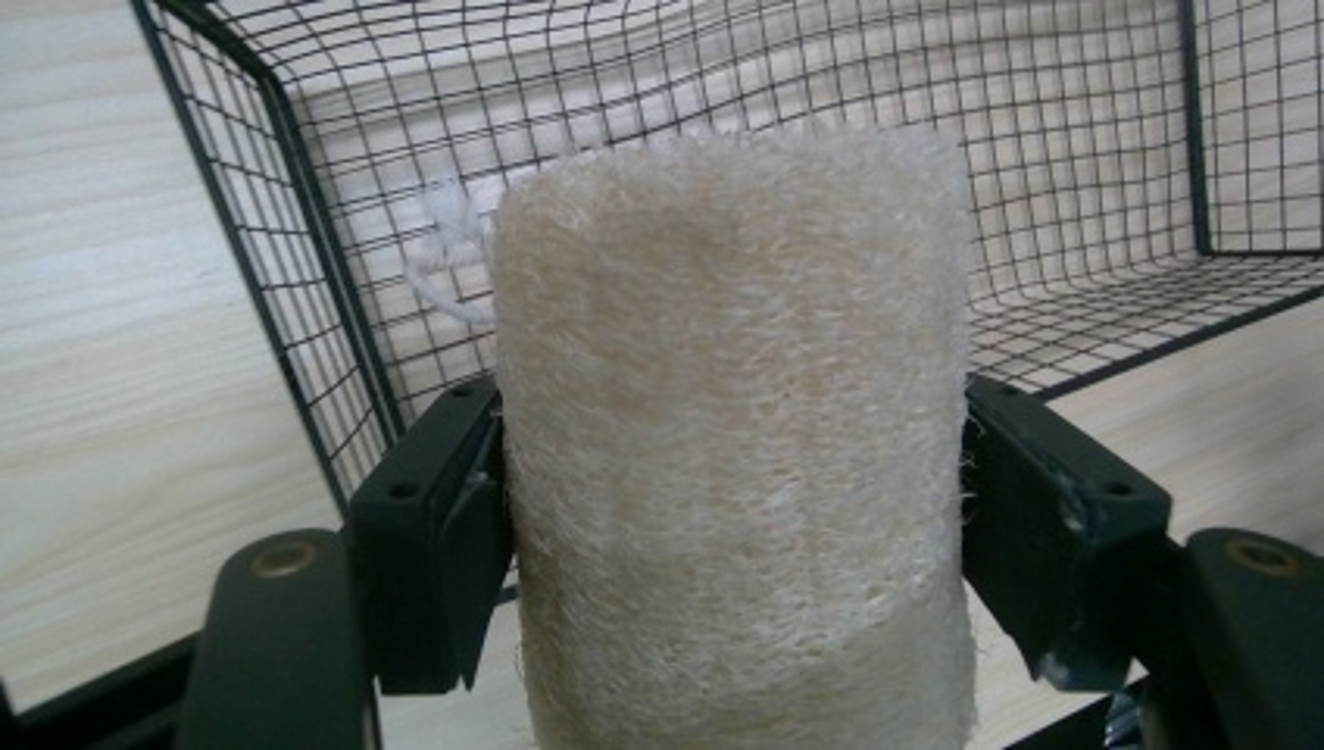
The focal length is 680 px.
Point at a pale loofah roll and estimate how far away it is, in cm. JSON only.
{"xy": [729, 273], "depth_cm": 6.3}
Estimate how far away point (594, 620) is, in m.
0.074
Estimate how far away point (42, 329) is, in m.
0.196
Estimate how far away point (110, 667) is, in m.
0.215
